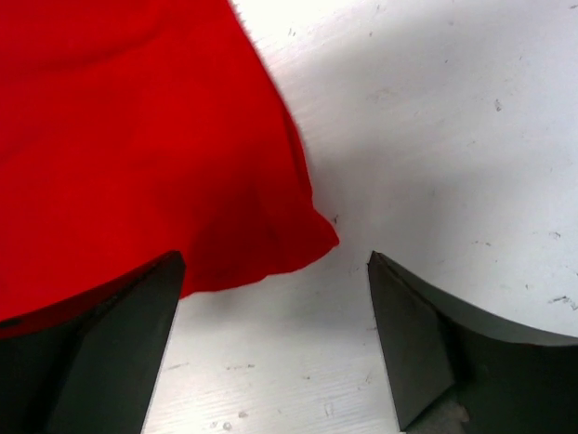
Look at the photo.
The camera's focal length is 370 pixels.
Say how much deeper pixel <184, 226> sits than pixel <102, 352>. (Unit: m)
0.075 m.
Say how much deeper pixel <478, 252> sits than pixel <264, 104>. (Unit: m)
0.026 m.
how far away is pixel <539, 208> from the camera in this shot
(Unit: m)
0.151 m.
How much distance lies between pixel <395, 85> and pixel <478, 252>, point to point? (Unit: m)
0.084 m.
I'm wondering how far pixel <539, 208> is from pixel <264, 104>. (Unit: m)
0.122 m.
